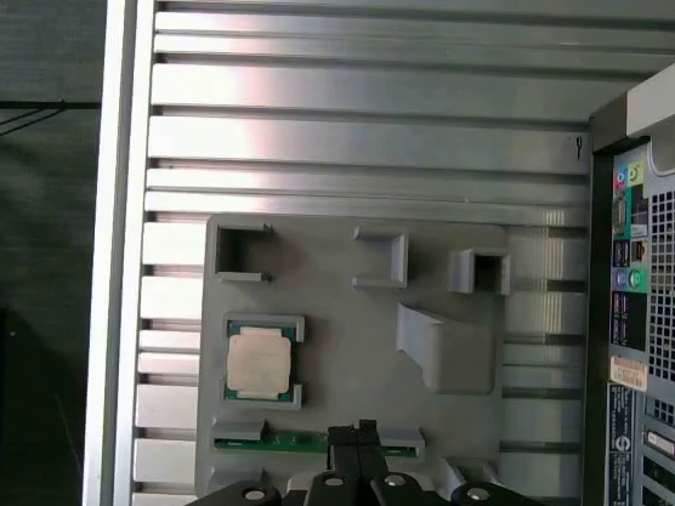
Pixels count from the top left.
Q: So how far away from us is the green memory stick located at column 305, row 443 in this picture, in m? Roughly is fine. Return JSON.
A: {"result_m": 0.33}
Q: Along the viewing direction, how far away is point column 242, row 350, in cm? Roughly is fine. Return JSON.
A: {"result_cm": 33}
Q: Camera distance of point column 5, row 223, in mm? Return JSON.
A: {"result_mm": 1192}
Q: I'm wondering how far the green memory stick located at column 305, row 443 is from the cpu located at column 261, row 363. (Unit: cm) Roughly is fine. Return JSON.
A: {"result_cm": 6}
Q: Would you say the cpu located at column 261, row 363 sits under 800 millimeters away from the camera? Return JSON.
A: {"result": true}
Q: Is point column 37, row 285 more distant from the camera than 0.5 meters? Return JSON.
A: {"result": true}
